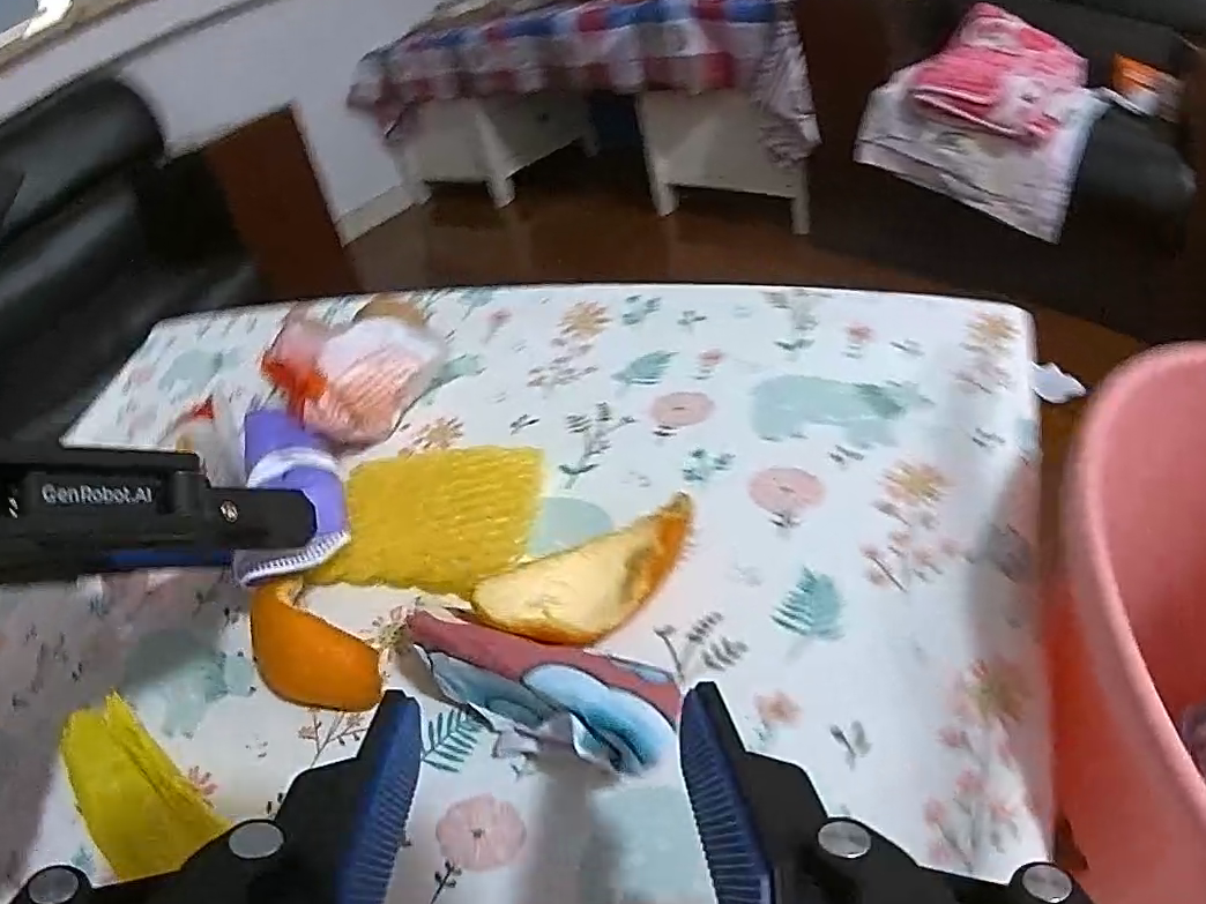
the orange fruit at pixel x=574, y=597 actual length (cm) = 5.6
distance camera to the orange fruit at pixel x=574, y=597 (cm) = 20.1
